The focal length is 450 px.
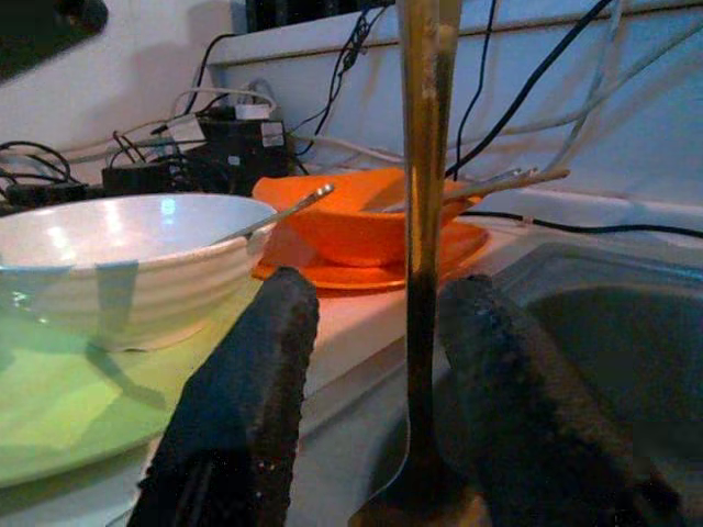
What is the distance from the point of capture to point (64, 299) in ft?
0.613

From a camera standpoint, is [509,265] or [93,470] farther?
[509,265]

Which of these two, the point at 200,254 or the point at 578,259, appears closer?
the point at 200,254

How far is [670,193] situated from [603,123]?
8.4 cm

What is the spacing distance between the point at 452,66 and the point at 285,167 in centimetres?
61.2

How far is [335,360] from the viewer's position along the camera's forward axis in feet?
0.778

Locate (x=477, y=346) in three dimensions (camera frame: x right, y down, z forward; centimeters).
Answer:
(2.3, 1.6, 8.1)

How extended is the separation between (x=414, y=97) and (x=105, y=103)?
0.746 m

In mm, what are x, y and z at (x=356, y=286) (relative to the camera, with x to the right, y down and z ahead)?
(4, 20, 317)

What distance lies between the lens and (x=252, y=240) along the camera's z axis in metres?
0.219

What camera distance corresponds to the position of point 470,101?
469mm

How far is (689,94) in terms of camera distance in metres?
0.351

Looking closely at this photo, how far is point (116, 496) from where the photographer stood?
0.146 meters

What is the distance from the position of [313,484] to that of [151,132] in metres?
0.717

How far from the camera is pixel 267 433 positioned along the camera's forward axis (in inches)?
2.40

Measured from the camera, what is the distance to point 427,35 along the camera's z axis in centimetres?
7.0

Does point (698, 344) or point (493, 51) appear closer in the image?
point (698, 344)

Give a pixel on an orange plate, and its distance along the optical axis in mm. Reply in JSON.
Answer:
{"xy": [456, 246], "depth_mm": 352}
